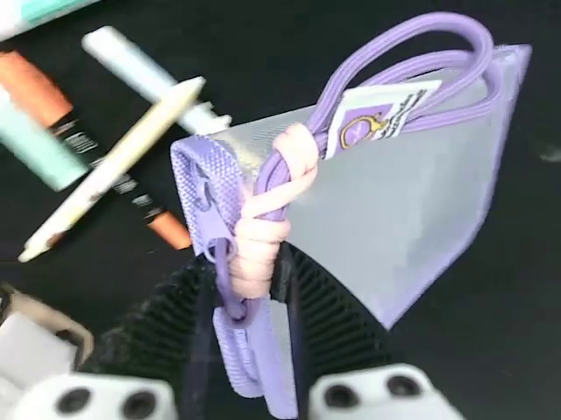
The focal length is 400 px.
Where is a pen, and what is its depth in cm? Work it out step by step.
Pixel: (141, 137)
Edge pixels: (20, 261), (199, 77)
Size in pixels = √((199 - 20)² + (261 - 77)²) = 257 px
Physical size ≈ 14.5 cm
Distance from the camera = focal length · physical size / size in pixels = 400 · 14.5 / 257 = 22.6 cm
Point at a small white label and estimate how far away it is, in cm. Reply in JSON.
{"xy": [371, 113], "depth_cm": 12.2}
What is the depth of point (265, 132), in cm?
23.4
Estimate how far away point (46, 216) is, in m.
0.24
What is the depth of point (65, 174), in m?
0.22
